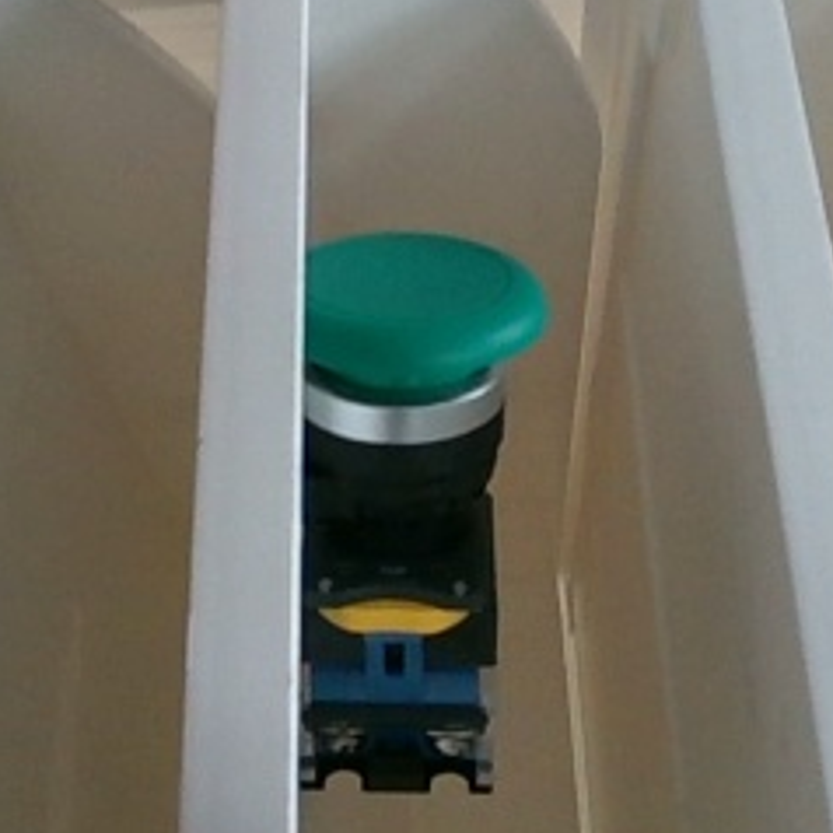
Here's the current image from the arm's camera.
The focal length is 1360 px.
how wide the green-capped button is? I need it in m. Number only.
0.031
Give me the depth of the green-capped button. I need it in m. Number only.
0.173
